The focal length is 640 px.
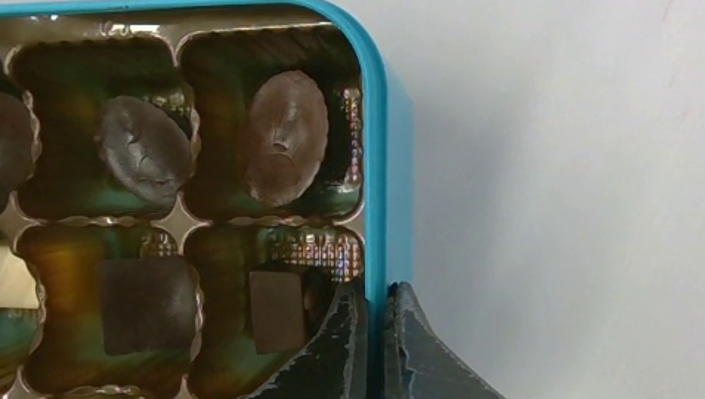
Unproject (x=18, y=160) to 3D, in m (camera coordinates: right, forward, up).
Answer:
(-0.089, 0.175, 0.010)

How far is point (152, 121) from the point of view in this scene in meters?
0.170

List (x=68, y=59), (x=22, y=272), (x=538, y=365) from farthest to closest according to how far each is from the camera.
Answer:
(x=538, y=365)
(x=22, y=272)
(x=68, y=59)

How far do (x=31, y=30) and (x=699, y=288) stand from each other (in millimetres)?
233

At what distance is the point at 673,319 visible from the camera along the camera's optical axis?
0.232 metres

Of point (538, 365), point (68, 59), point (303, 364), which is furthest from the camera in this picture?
point (538, 365)

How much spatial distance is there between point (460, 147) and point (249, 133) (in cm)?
9.5

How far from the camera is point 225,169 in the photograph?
171 mm

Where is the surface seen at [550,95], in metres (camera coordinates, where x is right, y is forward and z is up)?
(0.075, 0.238, 0.039)

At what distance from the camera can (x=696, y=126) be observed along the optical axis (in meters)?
0.238

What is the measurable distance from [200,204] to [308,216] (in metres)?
0.029

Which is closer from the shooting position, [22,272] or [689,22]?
[22,272]

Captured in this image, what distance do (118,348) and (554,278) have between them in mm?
150

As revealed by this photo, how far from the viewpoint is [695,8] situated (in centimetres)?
24.2

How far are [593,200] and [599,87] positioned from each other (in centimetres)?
4.3

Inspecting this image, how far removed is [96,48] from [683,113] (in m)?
0.205

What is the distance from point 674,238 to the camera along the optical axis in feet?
0.770

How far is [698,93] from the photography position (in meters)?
0.239

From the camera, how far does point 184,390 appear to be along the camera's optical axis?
0.173 m

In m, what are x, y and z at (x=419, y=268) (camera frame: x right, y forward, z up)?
(0.024, 0.231, -0.025)

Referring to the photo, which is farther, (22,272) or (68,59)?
(22,272)

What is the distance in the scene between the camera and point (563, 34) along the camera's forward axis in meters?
0.240
